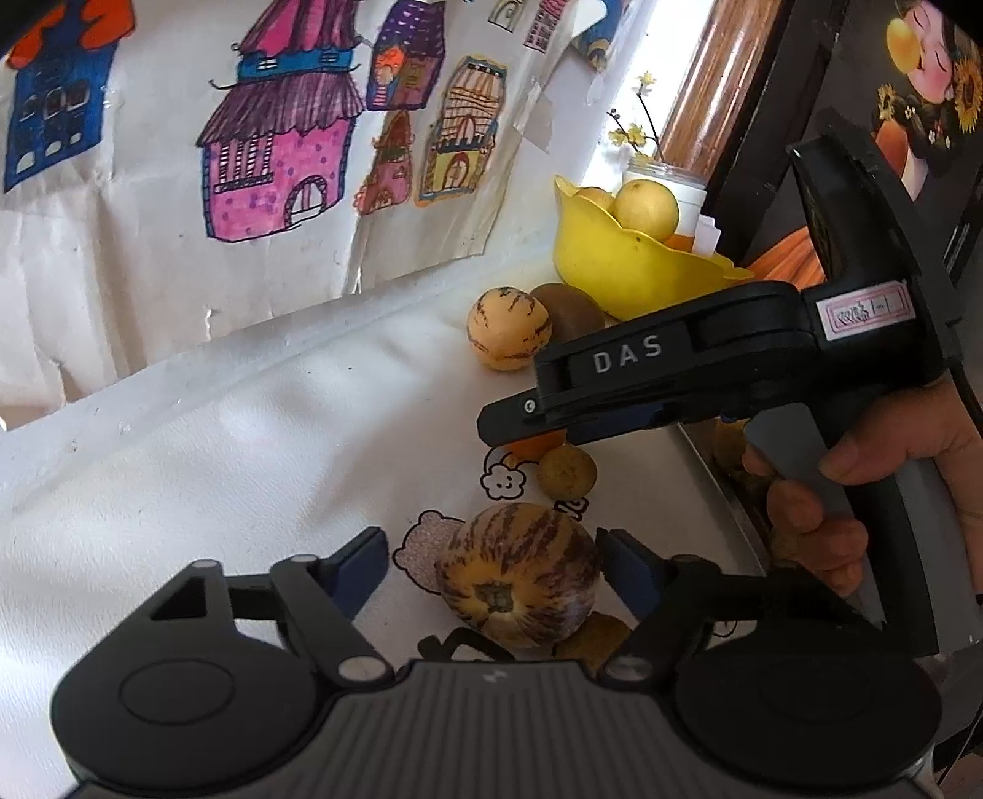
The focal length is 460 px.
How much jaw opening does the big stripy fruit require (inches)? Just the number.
2
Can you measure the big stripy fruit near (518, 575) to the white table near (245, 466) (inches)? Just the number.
5
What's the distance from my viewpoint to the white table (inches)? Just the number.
7
